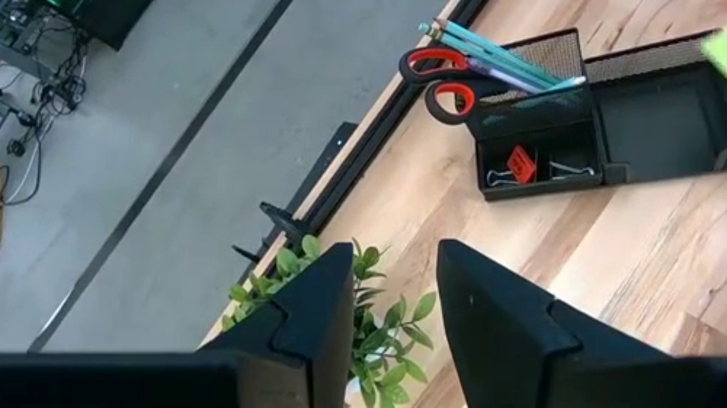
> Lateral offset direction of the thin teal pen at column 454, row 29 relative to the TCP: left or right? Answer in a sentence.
The lateral correction needed for the thin teal pen at column 454, row 29 is to the right.
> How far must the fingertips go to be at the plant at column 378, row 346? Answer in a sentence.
The separation between the fingertips and the plant at column 378, row 346 measures 26.1 cm.
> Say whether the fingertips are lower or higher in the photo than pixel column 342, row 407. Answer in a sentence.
The fingertips are higher in the photo.
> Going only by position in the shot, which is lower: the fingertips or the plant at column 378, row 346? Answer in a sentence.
The plant at column 378, row 346 is lower in the shot.
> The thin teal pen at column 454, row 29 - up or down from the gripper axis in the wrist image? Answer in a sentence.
In my own camera frame, to point at the thin teal pen at column 454, row 29 I have to go up.
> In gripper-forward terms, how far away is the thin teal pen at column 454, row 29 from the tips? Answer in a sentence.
The fingertips would draw even with the thin teal pen at column 454, row 29 after a forward move of 28.6 cm.
